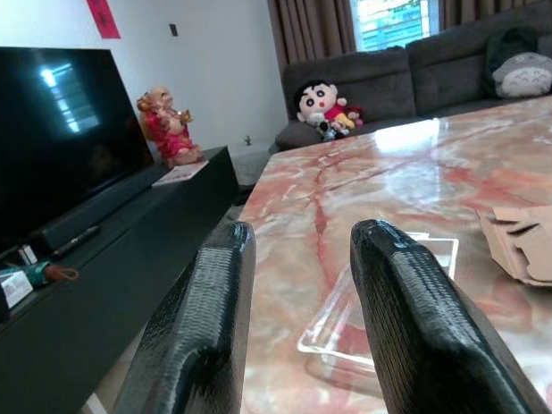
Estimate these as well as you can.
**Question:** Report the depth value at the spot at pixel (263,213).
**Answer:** 63.6 centimetres.

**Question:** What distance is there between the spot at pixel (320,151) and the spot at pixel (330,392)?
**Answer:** 70.7 centimetres.

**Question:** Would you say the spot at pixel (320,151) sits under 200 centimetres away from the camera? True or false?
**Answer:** True.

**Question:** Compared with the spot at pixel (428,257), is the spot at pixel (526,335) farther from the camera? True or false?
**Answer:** True.

